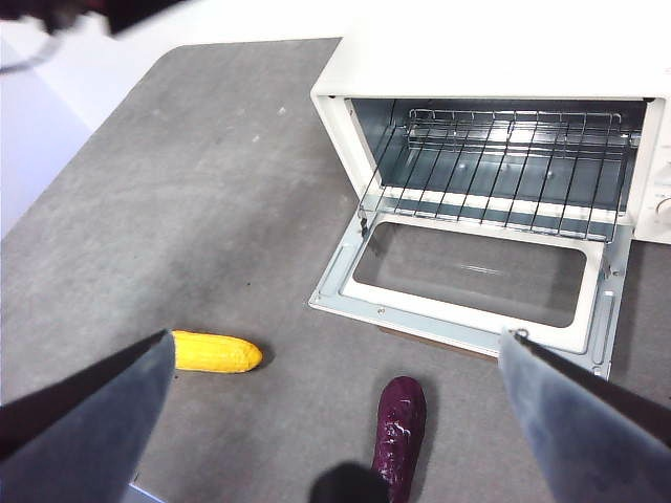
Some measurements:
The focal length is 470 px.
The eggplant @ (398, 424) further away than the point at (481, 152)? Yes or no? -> no
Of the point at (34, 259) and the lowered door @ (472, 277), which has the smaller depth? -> the lowered door @ (472, 277)
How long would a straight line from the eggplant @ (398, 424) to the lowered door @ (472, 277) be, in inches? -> 7.2 inches
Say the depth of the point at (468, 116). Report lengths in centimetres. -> 56.8 centimetres
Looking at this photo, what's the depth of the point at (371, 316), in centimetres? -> 47.2 centimetres
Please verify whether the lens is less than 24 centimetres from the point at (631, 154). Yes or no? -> no
